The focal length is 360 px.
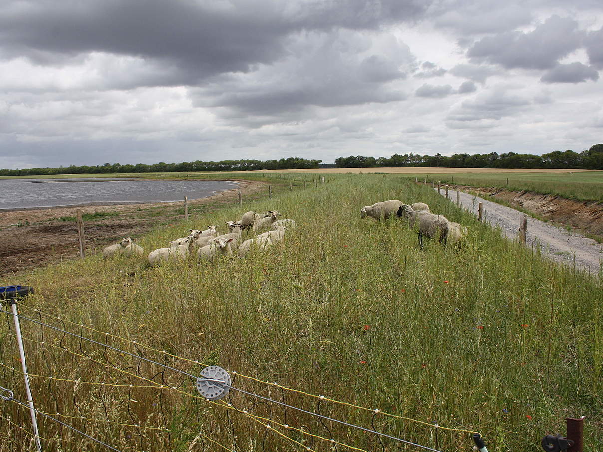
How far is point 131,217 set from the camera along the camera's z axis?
28.8m

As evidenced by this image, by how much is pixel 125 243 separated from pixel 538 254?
1309cm

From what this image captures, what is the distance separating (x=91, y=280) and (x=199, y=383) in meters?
7.86

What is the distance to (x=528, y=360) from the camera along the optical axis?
14.1 feet

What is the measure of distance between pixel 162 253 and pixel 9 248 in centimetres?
1258

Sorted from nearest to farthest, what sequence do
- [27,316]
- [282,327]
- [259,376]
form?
[259,376]
[282,327]
[27,316]

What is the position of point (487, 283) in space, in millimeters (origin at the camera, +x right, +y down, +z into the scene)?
(3262, 1003, 6262)

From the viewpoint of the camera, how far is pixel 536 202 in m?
35.8

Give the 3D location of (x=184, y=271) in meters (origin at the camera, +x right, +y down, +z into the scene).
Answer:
(-2.23, 0.87, 6.81)

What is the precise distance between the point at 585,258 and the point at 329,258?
46.6 feet

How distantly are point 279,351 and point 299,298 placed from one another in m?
1.26

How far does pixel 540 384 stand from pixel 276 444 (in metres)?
2.73

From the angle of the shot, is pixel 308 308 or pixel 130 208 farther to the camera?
pixel 130 208

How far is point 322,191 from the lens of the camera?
2398 cm

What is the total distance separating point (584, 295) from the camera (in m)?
6.44

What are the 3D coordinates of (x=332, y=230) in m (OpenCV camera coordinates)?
(0.91, 0.14, 10.57)

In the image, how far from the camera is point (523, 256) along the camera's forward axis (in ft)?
28.9

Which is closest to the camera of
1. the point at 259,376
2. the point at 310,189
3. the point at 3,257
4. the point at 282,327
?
the point at 259,376

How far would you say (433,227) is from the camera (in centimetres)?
1034

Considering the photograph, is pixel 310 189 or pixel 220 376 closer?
pixel 220 376

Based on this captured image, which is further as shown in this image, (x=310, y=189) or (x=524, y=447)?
(x=310, y=189)

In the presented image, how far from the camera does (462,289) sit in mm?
5852

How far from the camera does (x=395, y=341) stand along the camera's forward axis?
4.35 m
